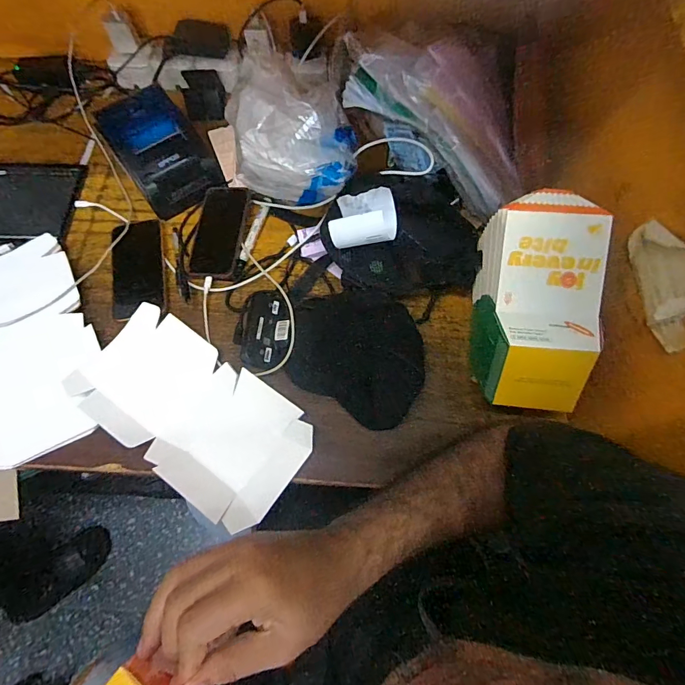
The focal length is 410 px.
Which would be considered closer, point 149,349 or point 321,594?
point 321,594

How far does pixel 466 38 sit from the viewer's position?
0.608 meters

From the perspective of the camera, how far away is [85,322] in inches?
23.24

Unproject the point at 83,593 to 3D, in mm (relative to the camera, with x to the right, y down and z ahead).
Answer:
(-746, 723, 1169)

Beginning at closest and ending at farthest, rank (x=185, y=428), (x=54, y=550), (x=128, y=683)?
1. (x=128, y=683)
2. (x=185, y=428)
3. (x=54, y=550)

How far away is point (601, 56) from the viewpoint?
19.07 inches

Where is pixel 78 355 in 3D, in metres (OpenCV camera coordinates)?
(-0.366, 0.018, 0.563)

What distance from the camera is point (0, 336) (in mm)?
571

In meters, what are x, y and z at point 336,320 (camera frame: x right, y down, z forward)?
(-0.009, -0.031, 0.589)

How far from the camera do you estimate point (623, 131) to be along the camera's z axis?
0.473m

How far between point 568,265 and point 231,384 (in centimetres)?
43.9

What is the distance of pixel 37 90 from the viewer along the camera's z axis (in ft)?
2.525

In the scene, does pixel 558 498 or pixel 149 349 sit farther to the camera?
pixel 149 349

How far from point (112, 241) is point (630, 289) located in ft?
2.377

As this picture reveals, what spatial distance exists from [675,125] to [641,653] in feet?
1.569

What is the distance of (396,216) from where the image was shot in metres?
0.580

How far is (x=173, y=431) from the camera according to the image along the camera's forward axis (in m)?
0.550

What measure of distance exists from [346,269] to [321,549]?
1.267 ft

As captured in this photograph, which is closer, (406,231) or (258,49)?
(406,231)

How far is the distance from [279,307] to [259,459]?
0.213m

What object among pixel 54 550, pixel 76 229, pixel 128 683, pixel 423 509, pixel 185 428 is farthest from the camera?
pixel 54 550

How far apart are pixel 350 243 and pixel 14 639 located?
1.423 meters

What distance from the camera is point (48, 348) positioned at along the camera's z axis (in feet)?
1.839
